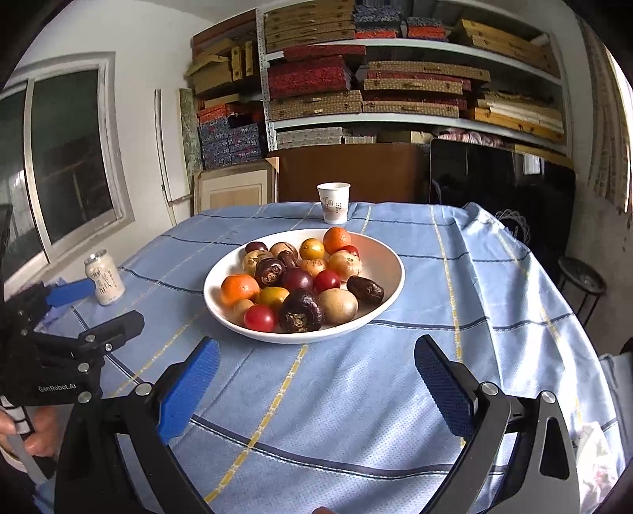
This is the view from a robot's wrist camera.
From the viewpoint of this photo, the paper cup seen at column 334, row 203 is 511 millimetres away.
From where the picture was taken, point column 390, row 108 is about 1042 millimetres away.
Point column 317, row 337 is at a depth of 206 millimetres.
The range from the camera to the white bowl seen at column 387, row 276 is 304 millimetres.
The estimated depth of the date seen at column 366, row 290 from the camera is 264 millimetres.
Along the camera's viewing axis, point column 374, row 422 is 163 millimetres out.
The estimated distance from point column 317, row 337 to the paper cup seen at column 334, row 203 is 368 millimetres.
